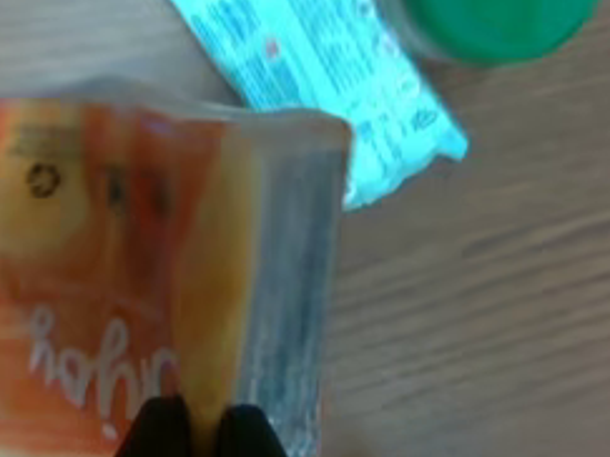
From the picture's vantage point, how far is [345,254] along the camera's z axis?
37.3 centimetres

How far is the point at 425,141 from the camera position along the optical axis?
1.139ft

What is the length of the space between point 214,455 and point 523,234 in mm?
318

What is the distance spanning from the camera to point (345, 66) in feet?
1.084

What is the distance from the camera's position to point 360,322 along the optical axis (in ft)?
1.252

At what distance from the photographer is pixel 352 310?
0.380m

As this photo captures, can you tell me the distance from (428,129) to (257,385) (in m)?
0.260

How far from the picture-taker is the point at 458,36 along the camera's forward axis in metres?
0.273

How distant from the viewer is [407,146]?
347 mm

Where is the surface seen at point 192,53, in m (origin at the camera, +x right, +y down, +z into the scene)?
(-0.049, -0.075, 0.343)

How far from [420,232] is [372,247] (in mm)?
23

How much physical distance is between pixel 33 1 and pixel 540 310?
0.874ft

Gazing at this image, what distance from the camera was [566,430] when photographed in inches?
16.12

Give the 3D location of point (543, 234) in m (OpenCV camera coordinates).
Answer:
(0.107, 0.002, 0.386)

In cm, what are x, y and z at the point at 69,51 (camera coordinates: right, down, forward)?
(-10.1, -7.5, 33.5)

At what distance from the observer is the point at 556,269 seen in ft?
1.282
